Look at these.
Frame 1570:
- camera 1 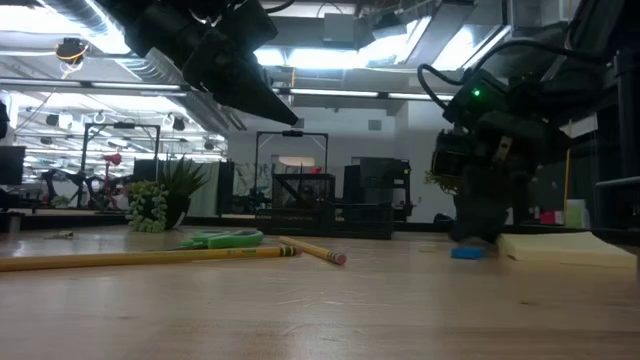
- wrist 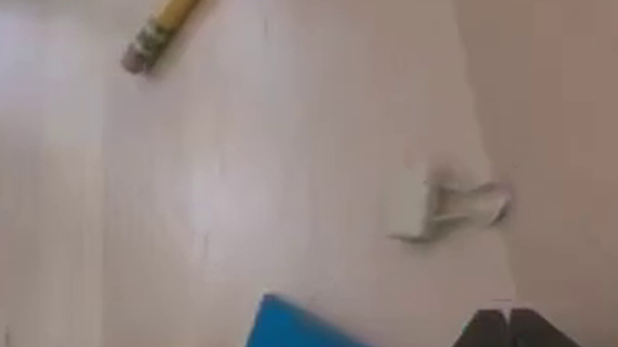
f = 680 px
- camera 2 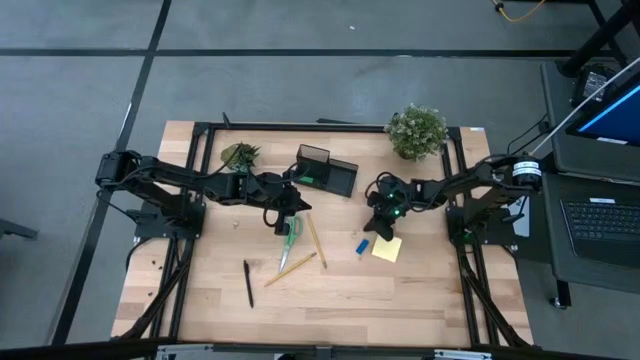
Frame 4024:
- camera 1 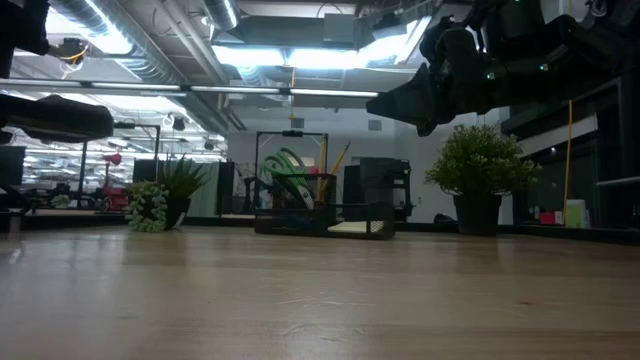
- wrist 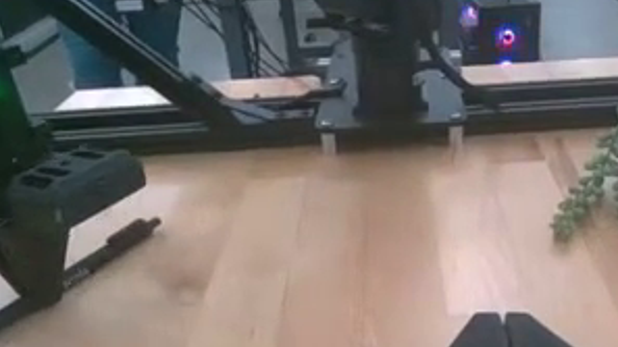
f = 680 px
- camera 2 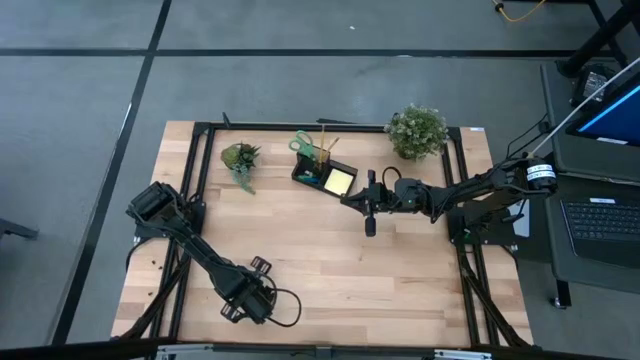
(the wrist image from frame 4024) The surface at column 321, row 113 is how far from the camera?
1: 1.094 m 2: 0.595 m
2
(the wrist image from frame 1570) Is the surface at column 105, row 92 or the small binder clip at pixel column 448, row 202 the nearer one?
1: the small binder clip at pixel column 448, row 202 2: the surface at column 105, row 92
1
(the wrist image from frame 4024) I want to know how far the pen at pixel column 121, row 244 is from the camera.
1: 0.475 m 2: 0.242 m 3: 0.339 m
1
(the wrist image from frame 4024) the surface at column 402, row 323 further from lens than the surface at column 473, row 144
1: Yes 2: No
2
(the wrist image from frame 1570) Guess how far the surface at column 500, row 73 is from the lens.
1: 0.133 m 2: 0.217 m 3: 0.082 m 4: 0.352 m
1
